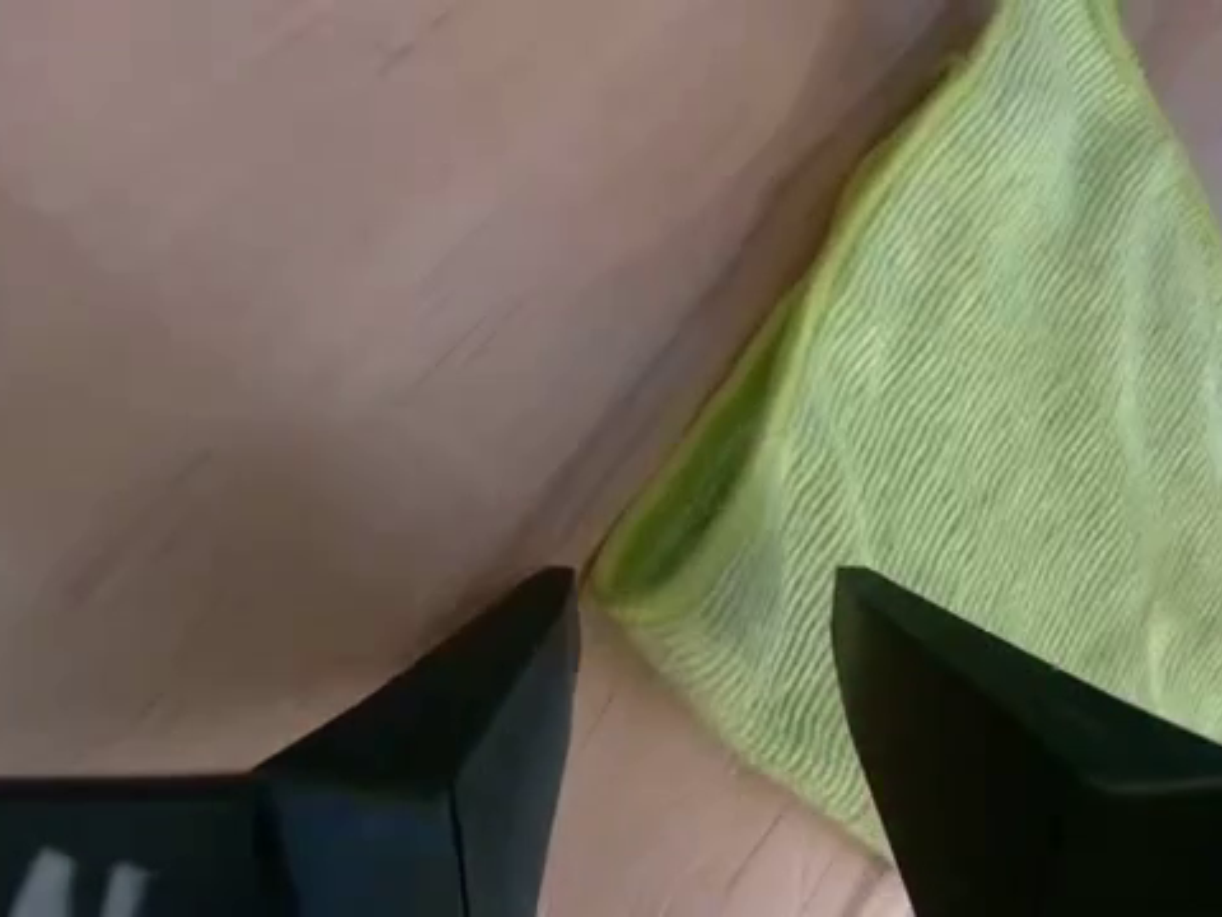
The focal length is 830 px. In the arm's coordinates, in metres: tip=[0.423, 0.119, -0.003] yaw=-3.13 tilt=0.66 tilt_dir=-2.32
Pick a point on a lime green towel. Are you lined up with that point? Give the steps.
Lime green towel: at (1001, 424)
Going straight down, the gripper lands at: (701, 603)
Offset right in the image ≈ 0.066 m
Offset up in the image ≈ 0.029 m
Image right, in the arm's axes = (cos(yaw), sin(yaw)) = (cos(-3.13), sin(-3.13)) = (-1.000, -0.012)
Image up, in the arm's axes = (-sin(yaw), cos(yaw)) = (0.012, -1.000)
Move = offset right × image right + offset up × image up = 0.066 × (-1.000, -0.012) + 0.029 × (0.012, -1.000) = (-0.066, -0.030) m
Target = tip + move = (0.423, 0.119) + (-0.066, -0.030) = (0.357, 0.089) m
Length of the move = √((-0.066)² + (-0.030)²) = 0.072 m
Lined up (within 0.02 m)? 0.072 ≥ 0.02, so no
